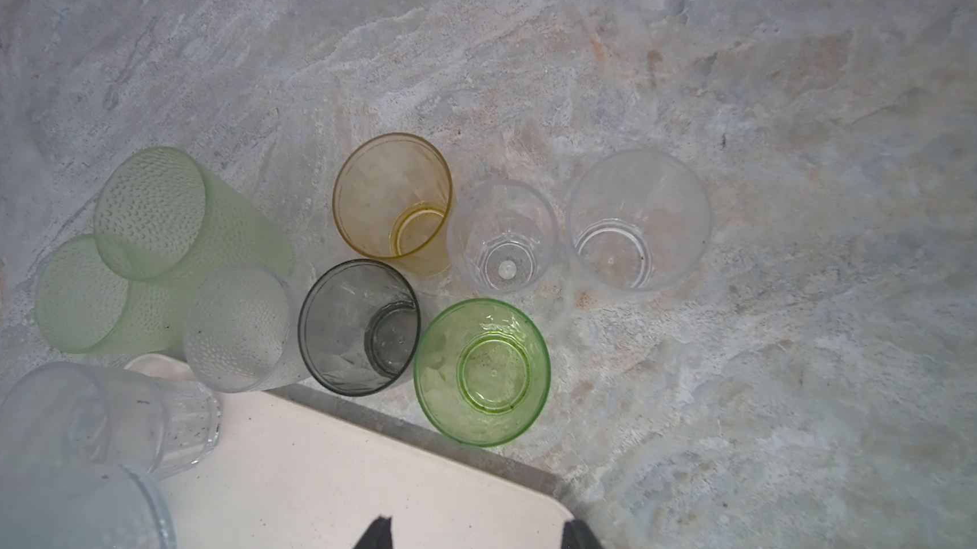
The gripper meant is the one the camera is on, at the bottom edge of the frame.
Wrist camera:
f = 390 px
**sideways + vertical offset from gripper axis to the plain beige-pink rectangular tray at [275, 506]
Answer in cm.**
14.9 cm left and 15.8 cm down

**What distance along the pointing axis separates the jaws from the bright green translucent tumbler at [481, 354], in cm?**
18.1 cm

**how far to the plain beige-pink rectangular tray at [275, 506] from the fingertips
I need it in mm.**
258 mm

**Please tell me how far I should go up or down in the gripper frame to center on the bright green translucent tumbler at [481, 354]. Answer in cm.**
6.0 cm down

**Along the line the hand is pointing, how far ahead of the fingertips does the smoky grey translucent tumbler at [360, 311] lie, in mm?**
190 mm

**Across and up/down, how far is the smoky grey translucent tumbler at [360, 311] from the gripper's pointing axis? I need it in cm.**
8.2 cm left and 3.1 cm down

